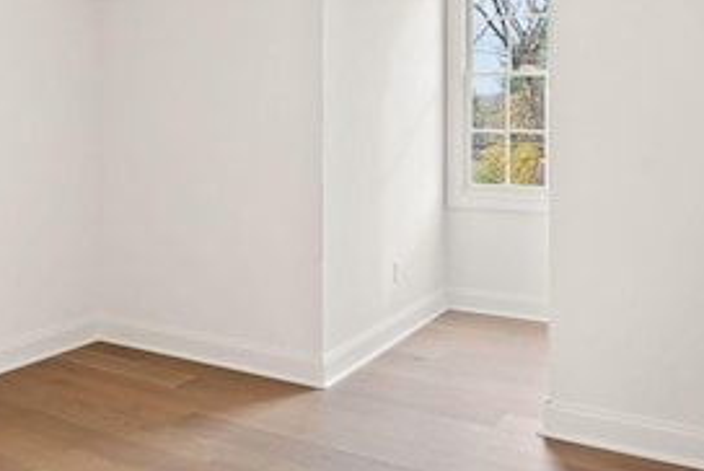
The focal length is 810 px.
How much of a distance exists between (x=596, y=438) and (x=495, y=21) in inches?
116

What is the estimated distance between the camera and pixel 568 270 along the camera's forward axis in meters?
3.62

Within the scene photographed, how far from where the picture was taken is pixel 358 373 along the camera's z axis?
4360 mm

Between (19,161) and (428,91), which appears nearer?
(19,161)

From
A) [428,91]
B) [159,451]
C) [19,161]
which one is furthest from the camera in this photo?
[428,91]

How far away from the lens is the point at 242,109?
13.7 feet

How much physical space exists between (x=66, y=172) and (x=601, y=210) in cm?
276

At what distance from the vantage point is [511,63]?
5.50 meters

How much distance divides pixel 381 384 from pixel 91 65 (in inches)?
93.5

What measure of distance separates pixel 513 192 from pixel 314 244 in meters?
1.95

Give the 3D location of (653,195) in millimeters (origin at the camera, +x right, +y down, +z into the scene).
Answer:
(1175, -182, 3447)

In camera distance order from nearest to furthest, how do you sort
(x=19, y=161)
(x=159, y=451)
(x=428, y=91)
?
(x=159, y=451) → (x=19, y=161) → (x=428, y=91)

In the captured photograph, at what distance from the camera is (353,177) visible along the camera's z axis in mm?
4376

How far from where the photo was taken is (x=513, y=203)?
18.2ft

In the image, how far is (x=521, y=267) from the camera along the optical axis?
220 inches

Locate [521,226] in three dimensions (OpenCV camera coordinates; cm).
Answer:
(107, -9, 555)

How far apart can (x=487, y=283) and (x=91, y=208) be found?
2.66 metres

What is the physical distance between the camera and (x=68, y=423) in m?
3.51

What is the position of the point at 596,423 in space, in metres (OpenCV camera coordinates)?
(0.96, 0.73, 3.61)

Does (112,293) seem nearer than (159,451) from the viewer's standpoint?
No

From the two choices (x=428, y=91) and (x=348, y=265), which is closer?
(x=348, y=265)

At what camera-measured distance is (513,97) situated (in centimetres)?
552

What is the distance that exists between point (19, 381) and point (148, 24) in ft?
6.63
